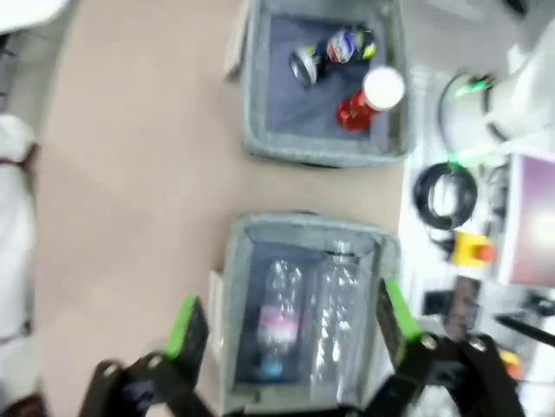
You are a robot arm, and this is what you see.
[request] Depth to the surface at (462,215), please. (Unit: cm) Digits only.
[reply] 61.4
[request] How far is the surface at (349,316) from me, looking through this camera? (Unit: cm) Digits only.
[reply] 44.2
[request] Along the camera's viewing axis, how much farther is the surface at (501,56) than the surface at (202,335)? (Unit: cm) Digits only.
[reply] 121.3
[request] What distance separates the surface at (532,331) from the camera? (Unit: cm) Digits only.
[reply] 42.9
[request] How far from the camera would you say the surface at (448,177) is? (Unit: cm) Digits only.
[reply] 62.2
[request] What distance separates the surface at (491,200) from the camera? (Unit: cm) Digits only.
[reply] 63.5
